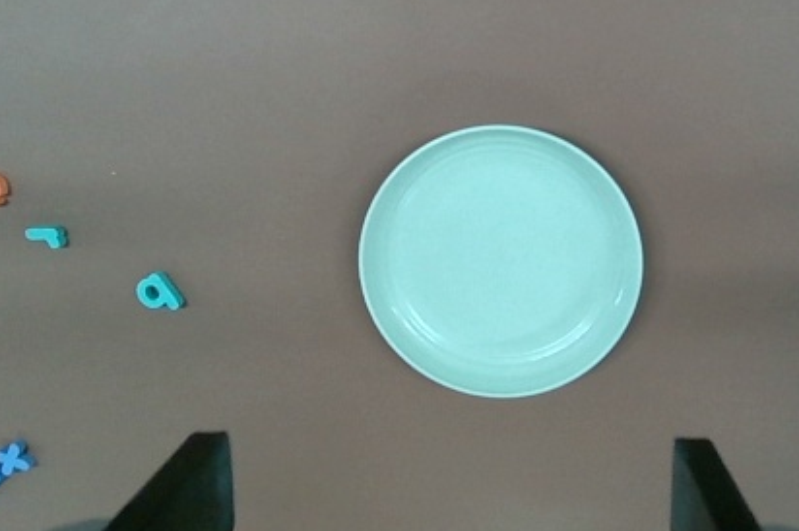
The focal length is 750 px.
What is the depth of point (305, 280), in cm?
56.0
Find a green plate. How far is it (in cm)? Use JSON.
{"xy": [499, 264], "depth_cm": 54.3}
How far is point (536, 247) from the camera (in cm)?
53.9
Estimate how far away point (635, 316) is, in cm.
54.9
